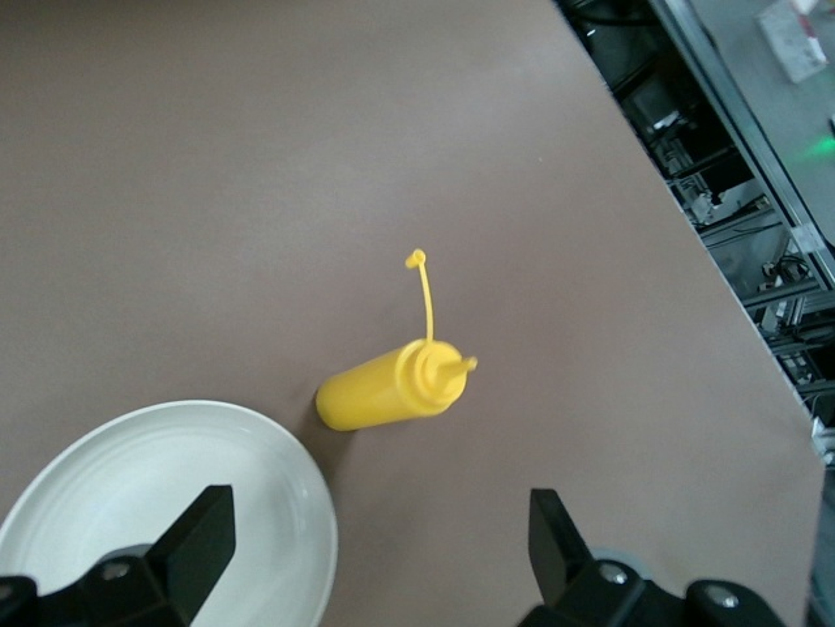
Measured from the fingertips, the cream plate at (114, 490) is 9.5 in away.
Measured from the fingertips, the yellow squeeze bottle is 5.6 in away.
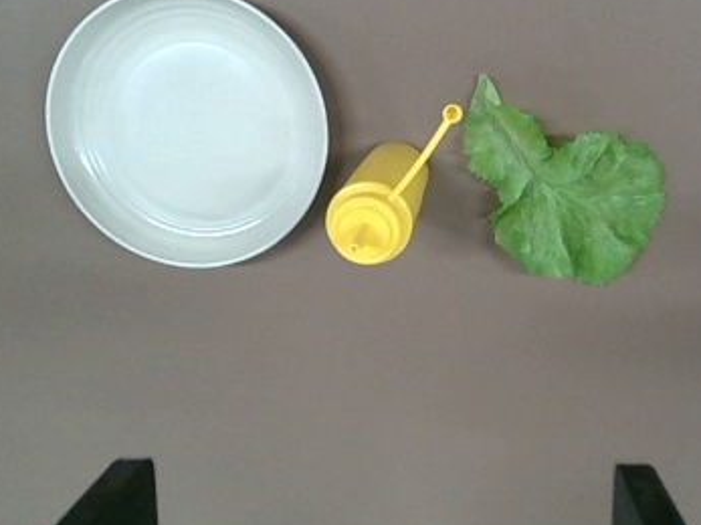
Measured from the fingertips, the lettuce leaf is 15.8 in away.
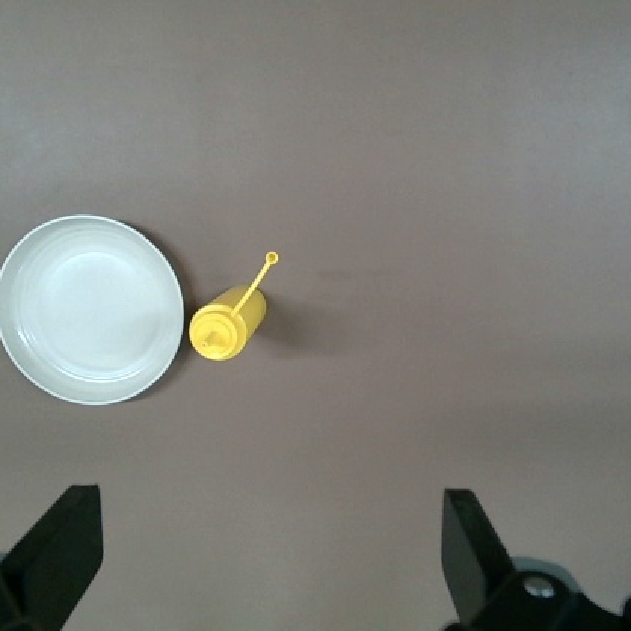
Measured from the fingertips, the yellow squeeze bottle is 12.3 in away.
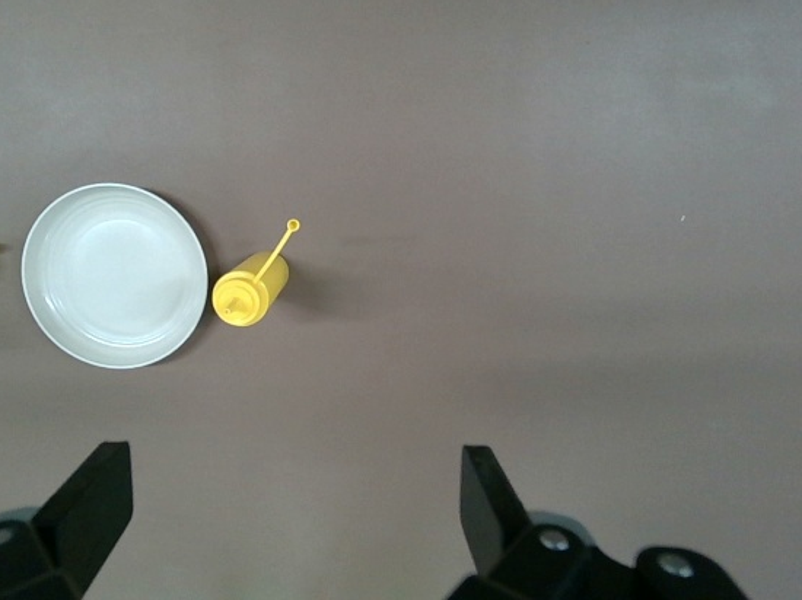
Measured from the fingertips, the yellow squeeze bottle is 11.8 in away.
